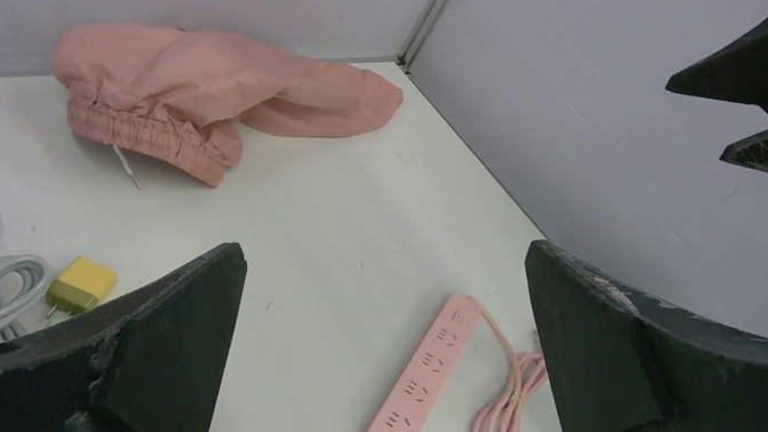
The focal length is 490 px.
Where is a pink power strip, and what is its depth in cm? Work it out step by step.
Pixel: (412, 400)
Opposite edges: (405, 368), (442, 387)
Size in the image = √((442 - 405)² + (387 - 368)²) = 42 px
Physical size ≈ 4.4 cm
Depth = focal length · physical size / size in the image = 490 · 4.4 / 42 = 51.3 cm
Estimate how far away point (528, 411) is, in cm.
59.8
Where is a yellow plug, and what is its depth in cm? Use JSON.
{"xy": [84, 282], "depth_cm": 44.3}
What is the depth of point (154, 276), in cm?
50.3
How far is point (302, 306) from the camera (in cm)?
55.6
